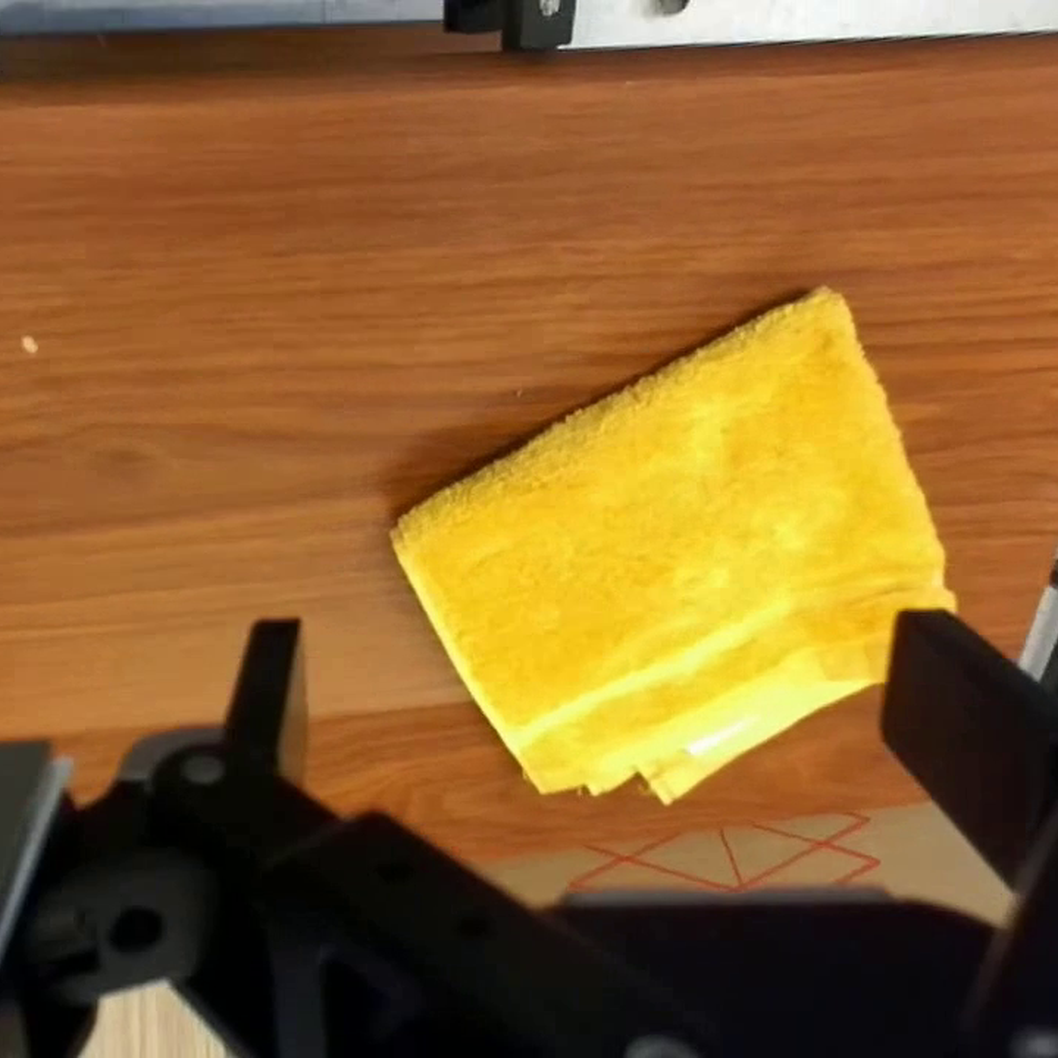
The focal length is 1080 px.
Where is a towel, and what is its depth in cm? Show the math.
Position in the image: (666, 570)
Endpoints: (472, 693), (902, 445)
Apparent size = √((902 − 472)² + (693 − 445)²) = 496 px
True size ≈ 18.7 cm
Distance from the camera = focal length × true size / apparent size = 1080 × 18.7 / 496 = 40.7 cm
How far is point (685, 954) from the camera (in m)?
0.088
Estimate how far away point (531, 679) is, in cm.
43.5
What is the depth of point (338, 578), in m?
0.420
